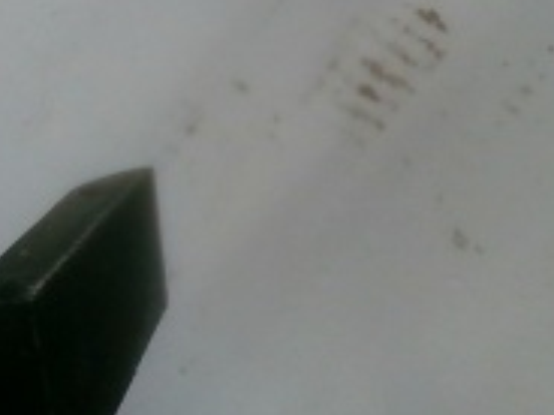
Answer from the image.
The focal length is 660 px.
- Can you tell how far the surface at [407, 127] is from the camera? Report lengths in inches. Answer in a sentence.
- The camera is 11.8 inches from the surface at [407, 127].
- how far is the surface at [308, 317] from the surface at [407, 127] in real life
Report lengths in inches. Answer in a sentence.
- I'd say 3.9 inches.
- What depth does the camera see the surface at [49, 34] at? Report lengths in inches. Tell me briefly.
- Roughly 13.0 inches.
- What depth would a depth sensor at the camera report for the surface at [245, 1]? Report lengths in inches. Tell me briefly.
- Close to 12.3 inches.
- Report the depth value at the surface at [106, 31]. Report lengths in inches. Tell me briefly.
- About 12.8 inches.
